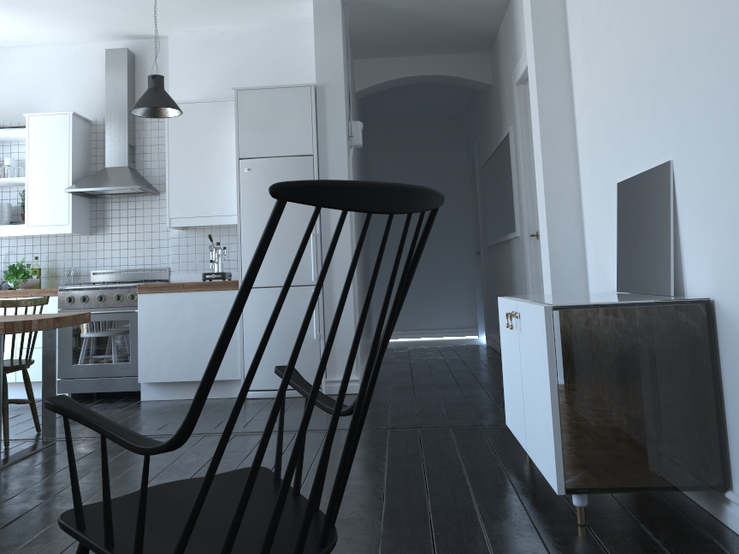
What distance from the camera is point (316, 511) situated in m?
1.71

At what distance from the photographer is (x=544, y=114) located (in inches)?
167

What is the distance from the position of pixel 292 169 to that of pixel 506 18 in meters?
2.37

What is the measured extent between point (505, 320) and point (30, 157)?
4607mm

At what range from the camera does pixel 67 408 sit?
149 centimetres

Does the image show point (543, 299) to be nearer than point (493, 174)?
Yes

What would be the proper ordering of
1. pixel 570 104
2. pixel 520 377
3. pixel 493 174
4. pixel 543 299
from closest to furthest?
1. pixel 543 299
2. pixel 520 377
3. pixel 570 104
4. pixel 493 174

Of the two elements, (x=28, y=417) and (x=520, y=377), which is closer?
(x=520, y=377)

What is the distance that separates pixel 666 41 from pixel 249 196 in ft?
11.8

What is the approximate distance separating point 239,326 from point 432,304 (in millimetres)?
5154

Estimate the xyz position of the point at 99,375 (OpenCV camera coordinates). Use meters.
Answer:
(-2.10, 0.76, 5.97)

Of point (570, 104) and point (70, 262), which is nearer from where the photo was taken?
point (570, 104)

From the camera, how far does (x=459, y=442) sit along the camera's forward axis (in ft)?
13.1

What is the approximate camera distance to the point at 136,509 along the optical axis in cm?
166

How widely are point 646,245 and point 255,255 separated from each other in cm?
231

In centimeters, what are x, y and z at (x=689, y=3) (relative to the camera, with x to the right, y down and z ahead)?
(110, -93, 251)

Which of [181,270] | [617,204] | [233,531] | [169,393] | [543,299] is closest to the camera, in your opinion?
[233,531]

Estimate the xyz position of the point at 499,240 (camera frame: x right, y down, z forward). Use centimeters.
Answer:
(130, -37, 757)

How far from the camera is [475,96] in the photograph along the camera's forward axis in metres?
9.10

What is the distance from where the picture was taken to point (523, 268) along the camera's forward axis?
6.35 m

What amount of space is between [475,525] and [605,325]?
5.08 m

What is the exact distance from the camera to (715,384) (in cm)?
359

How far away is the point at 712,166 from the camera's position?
2468 millimetres
